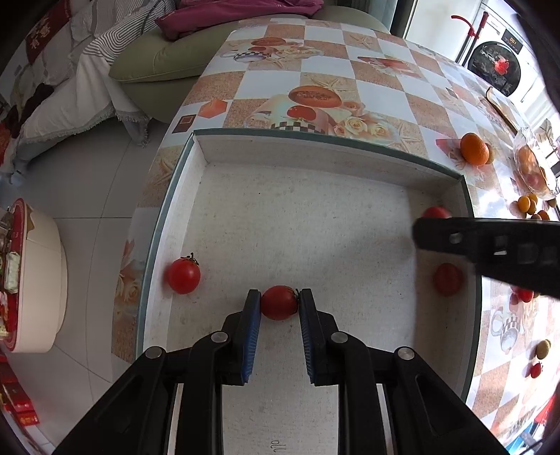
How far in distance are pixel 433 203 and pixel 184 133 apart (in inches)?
9.21

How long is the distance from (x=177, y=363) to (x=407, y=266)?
14.9cm

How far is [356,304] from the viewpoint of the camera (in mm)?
126

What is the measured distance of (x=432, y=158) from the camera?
0.171m

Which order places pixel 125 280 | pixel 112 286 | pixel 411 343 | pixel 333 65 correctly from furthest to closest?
pixel 112 286 > pixel 333 65 > pixel 125 280 > pixel 411 343

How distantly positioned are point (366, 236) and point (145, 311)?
0.147m

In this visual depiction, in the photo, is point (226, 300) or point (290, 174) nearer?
point (226, 300)

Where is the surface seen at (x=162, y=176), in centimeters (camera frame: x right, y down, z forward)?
(-10.2, -4.6, 16.7)

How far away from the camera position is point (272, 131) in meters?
0.137

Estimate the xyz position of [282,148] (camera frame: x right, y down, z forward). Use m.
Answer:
(0.002, -0.056, 0.146)

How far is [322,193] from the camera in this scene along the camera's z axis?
0.154 meters

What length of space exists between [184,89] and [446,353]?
912 millimetres

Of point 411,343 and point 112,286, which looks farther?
point 112,286

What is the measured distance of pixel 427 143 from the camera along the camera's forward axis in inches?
6.99

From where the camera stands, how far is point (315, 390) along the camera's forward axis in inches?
4.21

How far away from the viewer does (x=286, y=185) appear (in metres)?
0.156

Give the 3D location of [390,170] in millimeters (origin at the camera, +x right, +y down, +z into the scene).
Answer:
(83, -44, 147)

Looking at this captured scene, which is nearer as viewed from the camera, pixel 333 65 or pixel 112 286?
pixel 333 65

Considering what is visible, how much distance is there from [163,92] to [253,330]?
86.8 cm

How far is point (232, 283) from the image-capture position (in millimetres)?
133

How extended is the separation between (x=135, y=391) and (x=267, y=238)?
0.115 meters

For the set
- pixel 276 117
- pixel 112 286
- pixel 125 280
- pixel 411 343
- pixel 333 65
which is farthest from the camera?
pixel 112 286

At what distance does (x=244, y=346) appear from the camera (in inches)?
2.84
